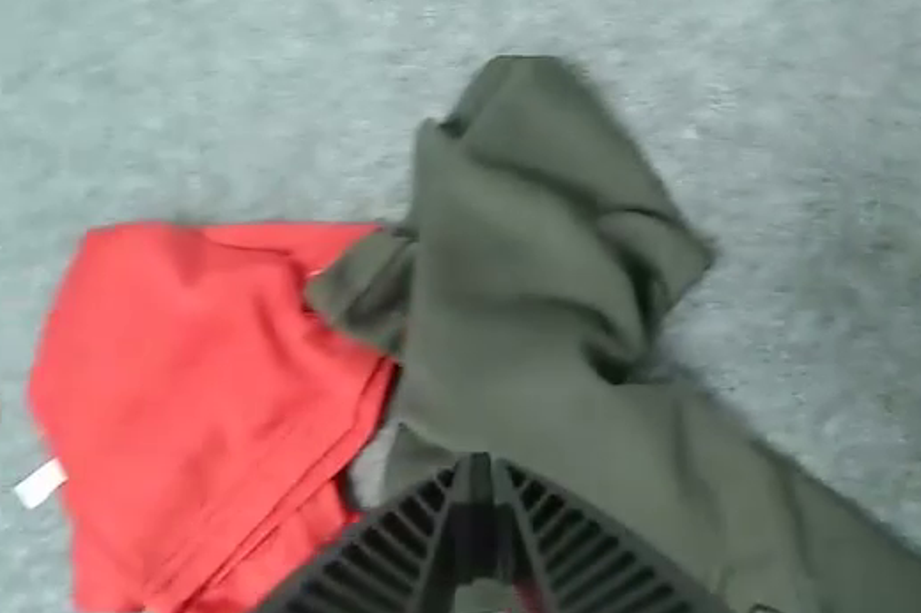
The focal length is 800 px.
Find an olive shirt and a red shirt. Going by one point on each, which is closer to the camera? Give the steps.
Olive shirt: pixel (560, 321), depth ≈ 27.9 cm
Red shirt: pixel (186, 372), depth ≈ 33.0 cm
Depths: 27.9 < 33.0
Closer to the camera: olive shirt
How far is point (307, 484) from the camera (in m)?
0.324
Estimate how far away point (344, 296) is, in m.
0.308
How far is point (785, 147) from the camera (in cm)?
32.9
